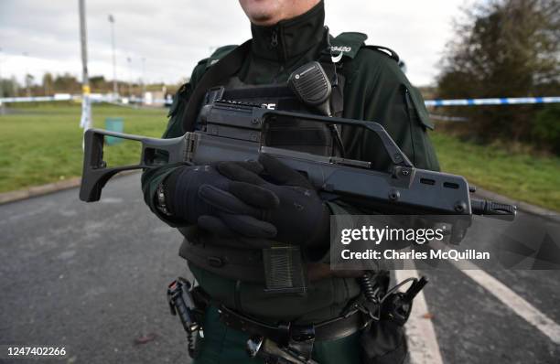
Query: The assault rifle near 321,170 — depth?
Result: About 83.9 cm
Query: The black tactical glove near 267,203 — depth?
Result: About 74.4 cm
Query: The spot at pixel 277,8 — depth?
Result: About 92.3 cm
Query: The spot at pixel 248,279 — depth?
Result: About 88.9 cm
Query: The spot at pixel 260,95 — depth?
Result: About 95.2 cm
